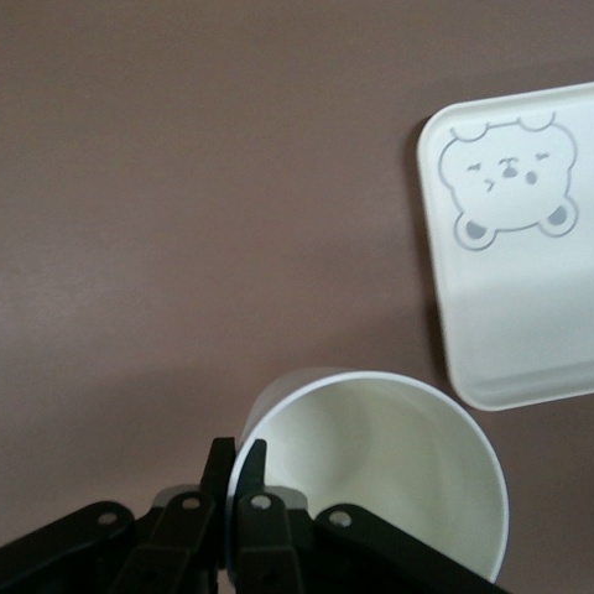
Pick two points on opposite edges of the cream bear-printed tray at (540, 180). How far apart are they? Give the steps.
Physical size ≈ 22.3 cm
Opposite edges: (535, 93), (577, 393)
Size in pixels = sqrt((577 - 535)^2 + (393 - 93)^2) = 303 px
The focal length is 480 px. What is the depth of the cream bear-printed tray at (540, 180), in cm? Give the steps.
Depth = focal length * physical size / size in pixels = 480 * 22.3 / 303 = 35.3 cm
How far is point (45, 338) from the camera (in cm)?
34.6
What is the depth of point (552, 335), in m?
0.356
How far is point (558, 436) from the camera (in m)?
0.363
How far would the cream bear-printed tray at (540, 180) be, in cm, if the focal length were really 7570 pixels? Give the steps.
Depth = focal length * physical size / size in pixels = 7570 * 22.3 / 303 = 557.1 cm
